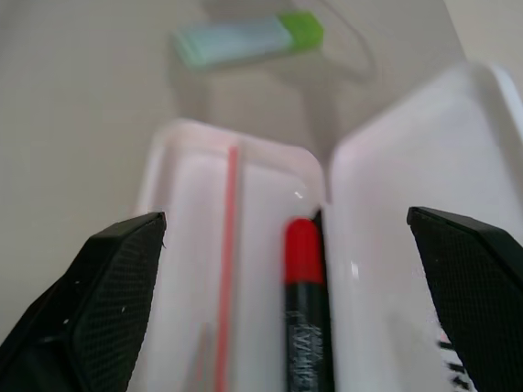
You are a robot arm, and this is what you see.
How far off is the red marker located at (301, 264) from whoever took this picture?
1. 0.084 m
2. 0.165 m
2. 0.165 m
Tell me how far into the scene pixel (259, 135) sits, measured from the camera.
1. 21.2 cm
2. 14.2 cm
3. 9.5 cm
1. 21.2 cm
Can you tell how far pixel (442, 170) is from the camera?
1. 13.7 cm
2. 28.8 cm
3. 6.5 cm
1. 13.7 cm
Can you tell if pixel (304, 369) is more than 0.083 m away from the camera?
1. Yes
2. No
1. Yes
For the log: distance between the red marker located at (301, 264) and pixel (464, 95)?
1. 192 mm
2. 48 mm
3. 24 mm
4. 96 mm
4. 96 mm
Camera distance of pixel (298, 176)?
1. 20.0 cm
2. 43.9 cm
1. 20.0 cm
